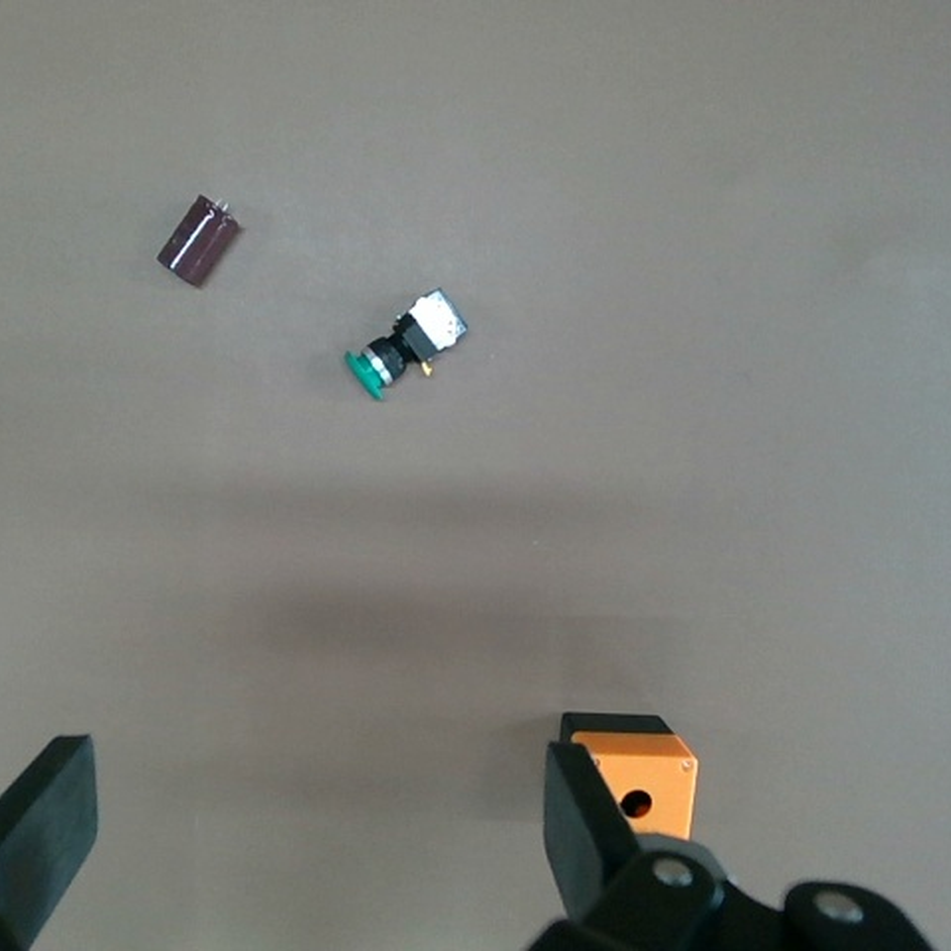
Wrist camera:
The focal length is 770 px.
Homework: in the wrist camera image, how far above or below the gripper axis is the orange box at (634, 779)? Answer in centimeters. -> 18.1 centimetres down.
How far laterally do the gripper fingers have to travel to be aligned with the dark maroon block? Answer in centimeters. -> 10.2 centimetres left.
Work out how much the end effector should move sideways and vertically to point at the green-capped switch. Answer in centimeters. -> 3.2 centimetres right and 10.6 centimetres up.
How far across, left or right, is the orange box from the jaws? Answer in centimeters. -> 18.6 centimetres right.
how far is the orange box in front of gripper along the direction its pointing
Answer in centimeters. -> 32.5 centimetres.
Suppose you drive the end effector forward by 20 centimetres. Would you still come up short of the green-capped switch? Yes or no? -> Yes.
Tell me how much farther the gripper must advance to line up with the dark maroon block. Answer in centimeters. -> 35.2 centimetres.
